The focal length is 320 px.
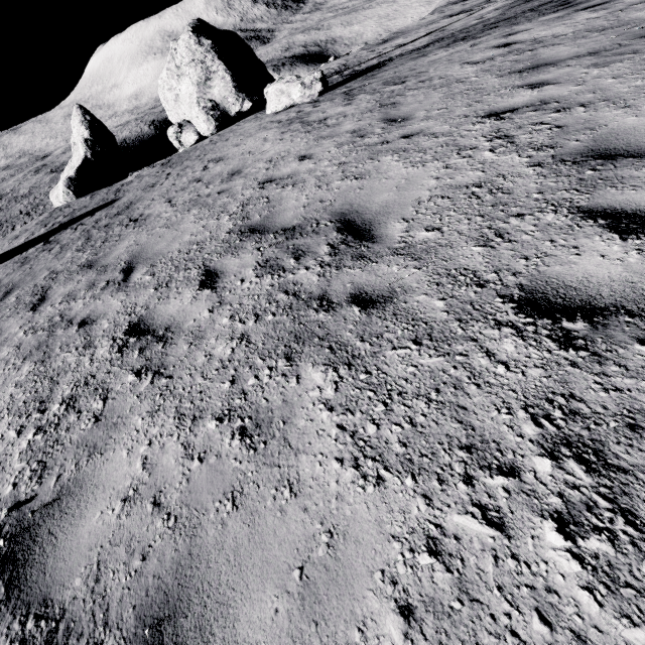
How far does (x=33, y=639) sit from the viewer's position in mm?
1766

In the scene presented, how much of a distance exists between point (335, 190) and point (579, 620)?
485cm

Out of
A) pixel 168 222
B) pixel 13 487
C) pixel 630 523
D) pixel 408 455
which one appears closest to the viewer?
pixel 630 523

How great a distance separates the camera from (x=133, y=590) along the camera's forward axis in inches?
69.9

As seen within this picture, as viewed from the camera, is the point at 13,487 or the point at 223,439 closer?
the point at 223,439

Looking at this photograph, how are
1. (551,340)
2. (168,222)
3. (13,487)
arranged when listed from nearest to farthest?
(551,340), (13,487), (168,222)

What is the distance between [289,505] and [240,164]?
891cm

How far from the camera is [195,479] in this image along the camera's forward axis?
83.9 inches

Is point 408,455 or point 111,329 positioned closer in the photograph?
point 408,455

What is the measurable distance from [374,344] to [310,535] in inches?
50.8

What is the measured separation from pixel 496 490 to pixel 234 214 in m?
5.54

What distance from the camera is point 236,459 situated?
213cm

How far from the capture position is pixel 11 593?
1994 millimetres

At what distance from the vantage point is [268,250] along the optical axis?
4184mm

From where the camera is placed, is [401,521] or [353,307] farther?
[353,307]

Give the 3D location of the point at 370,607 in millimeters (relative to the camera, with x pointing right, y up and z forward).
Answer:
(207, -1233, 1396)

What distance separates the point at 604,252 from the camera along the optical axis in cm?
230

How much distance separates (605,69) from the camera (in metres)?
4.60

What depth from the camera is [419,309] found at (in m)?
2.53

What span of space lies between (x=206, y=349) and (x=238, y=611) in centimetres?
204

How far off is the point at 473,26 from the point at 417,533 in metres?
18.3

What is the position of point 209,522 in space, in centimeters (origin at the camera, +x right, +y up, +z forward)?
(-67, -118, 190)

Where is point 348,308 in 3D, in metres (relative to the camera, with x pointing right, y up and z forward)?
(0.22, 0.12, 2.82)
